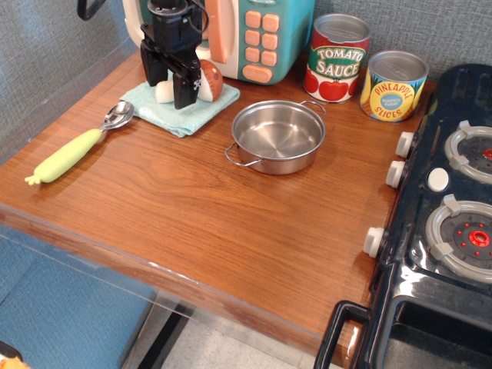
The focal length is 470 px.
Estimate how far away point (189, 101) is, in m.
0.541
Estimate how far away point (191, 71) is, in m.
0.500
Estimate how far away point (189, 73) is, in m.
0.500
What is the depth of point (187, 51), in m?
0.505
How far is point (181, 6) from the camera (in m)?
0.478
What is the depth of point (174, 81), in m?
0.510
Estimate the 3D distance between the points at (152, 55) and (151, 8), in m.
0.077
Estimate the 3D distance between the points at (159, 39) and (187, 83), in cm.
5.5
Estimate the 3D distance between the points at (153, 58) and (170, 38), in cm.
6.2
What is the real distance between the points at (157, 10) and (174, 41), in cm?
3.7
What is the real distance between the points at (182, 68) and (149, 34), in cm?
6.2
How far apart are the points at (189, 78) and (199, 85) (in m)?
0.014
